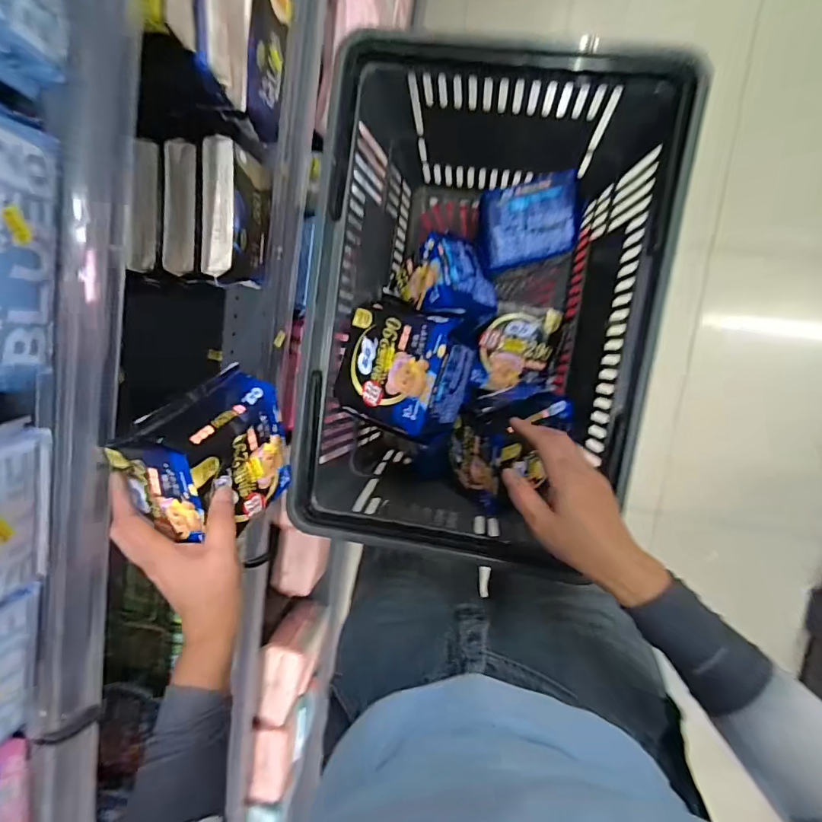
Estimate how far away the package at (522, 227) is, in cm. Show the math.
Edges: (573, 170), (488, 271)
Actual size ~ 15.1 cm
Size in the image = sqrt((573 - 488)**2 + (271 - 170)**2) = 132 px
Focal length ~ 480 px
Distance = focal length * actual size / size in the image = 480 * 15.1 / 132 = 54.9 cm
